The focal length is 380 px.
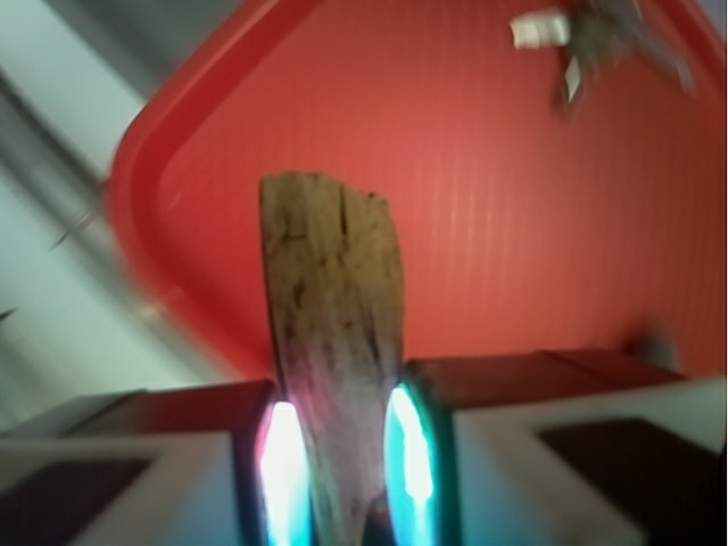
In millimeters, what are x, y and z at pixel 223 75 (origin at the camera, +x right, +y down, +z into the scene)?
(-55, -92, 166)

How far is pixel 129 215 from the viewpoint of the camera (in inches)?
6.82

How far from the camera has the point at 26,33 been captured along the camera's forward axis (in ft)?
0.577

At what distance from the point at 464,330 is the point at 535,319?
3.6cm

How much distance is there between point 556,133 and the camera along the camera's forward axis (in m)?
0.174

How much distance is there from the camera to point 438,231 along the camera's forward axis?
0.595ft

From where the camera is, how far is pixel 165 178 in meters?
0.180

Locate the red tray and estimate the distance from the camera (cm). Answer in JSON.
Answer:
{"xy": [159, 172], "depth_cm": 17.8}

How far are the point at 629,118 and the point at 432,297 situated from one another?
0.131 metres

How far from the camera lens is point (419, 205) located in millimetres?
180

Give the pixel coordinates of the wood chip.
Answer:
[332,331]

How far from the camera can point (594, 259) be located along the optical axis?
0.182 metres

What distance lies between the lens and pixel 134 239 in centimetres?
17.5

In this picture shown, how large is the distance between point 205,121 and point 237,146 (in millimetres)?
19

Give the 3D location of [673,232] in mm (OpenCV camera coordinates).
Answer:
(169, -24, 180)

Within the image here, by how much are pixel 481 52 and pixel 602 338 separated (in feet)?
0.506
